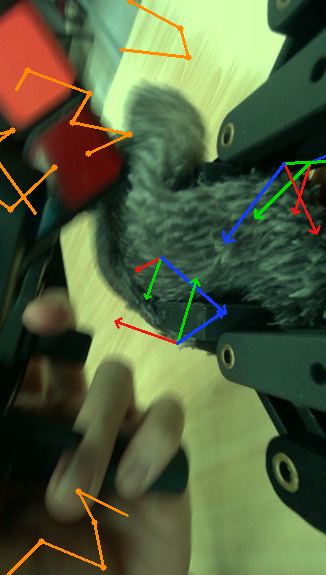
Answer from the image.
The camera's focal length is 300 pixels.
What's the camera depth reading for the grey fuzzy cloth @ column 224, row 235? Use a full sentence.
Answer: The grey fuzzy cloth @ column 224, row 235 lies at roughly 2.7 inches from the camera.
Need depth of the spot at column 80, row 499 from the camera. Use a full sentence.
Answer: The distance between the lens and the spot at column 80, row 499 is 3.8 inches.
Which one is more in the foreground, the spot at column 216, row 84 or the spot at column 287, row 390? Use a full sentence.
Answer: Comparing the spot at column 216, row 84 with the spot at column 287, row 390, the nearer to the camera is the spot at column 287, row 390.
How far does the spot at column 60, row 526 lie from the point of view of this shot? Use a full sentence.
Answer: The range from the camera to the spot at column 60, row 526 is 4.4 inches.
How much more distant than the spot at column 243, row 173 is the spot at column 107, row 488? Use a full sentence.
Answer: Relative to the camera, the spot at column 107, row 488 is deeper than the spot at column 243, row 173 by 2.1 inches.
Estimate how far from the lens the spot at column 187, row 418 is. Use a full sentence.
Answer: Relative to the camera, the spot at column 187, row 418 sits at a depth of 10.2 inches.
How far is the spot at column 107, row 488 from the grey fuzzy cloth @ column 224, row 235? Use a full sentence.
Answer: The estimated distance from the grey fuzzy cloth @ column 224, row 235 to the spot at column 107, row 488 is 4.7 inches.
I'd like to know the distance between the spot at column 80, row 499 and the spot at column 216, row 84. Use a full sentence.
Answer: The 3D distance between the spot at column 80, row 499 and the spot at column 216, row 84 comes to 12.0 inches.
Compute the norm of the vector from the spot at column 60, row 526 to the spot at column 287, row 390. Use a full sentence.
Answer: The direct distance between the spot at column 60, row 526 and the spot at column 287, row 390 works out to 4.5 inches.
